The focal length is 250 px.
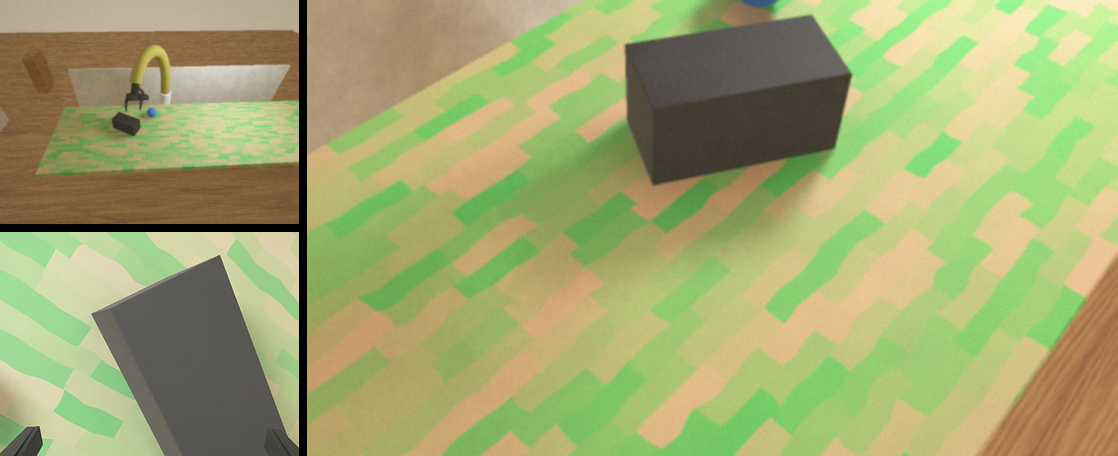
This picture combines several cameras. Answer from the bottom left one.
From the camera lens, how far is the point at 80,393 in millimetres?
215

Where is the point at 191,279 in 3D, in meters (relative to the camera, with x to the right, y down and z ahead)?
(0.025, -0.039, 0.153)

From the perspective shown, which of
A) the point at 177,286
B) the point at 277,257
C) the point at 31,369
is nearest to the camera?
the point at 177,286

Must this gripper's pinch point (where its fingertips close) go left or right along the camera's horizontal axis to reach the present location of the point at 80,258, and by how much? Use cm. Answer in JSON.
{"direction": "left", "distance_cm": 5.8}

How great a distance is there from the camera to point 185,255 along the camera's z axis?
238 mm

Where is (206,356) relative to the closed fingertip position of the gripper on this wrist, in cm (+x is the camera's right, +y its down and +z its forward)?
(3.5, -3.3, 4.8)

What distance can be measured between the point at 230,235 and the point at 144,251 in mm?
93

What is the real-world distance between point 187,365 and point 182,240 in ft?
0.444

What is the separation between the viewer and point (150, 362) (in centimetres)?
14.8

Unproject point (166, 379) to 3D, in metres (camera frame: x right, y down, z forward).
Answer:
(0.011, 0.021, 0.153)

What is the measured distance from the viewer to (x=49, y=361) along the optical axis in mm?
205

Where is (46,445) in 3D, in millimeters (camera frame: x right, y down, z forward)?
(-85, 83, 208)

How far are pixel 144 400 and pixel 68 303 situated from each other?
9.9 cm

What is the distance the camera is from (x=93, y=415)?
22.0 centimetres

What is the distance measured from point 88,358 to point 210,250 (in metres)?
0.155

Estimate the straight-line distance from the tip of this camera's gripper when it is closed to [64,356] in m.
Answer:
0.123

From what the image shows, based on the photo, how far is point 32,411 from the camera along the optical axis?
20.3 cm

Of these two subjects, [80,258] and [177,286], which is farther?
[80,258]

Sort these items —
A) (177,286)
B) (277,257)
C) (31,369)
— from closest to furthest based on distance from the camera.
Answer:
(177,286) < (31,369) < (277,257)

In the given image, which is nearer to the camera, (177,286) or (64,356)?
(177,286)

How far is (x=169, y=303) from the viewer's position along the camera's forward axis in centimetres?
14.9

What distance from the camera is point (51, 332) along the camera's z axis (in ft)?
0.667

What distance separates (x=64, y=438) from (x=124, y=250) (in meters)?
0.168

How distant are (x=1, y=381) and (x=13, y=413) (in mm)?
27

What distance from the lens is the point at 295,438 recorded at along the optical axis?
1.001 feet

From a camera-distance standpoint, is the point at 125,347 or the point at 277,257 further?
the point at 277,257
